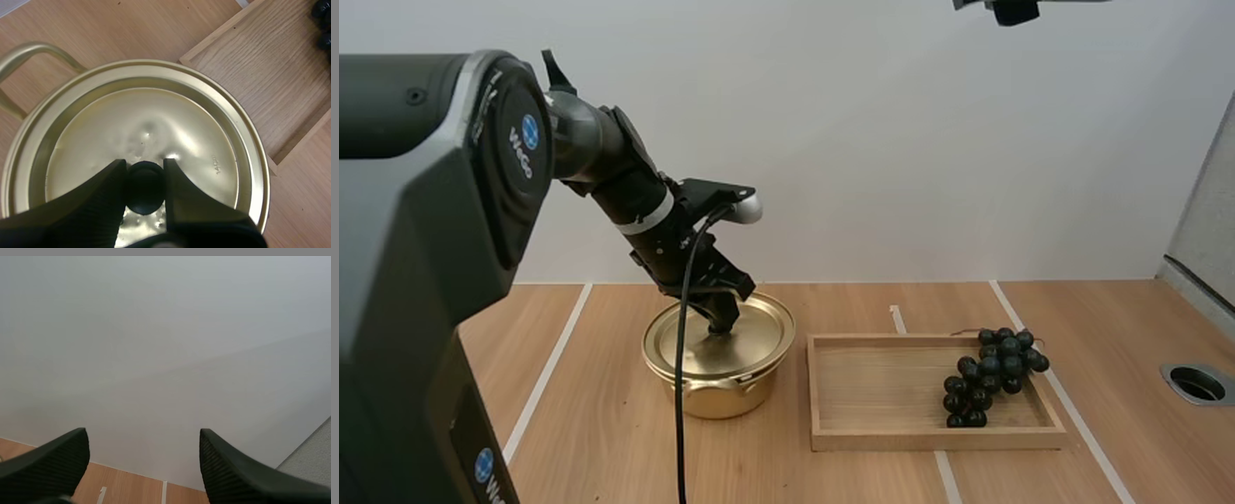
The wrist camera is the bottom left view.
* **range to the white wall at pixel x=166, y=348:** 37.6 cm
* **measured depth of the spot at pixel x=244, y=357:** 37.8 cm
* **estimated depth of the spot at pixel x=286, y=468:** 52.1 cm
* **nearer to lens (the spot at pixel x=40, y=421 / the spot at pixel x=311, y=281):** the spot at pixel x=311, y=281
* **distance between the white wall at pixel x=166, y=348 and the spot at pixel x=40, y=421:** 37.1 cm
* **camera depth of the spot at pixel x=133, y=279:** 31.3 cm
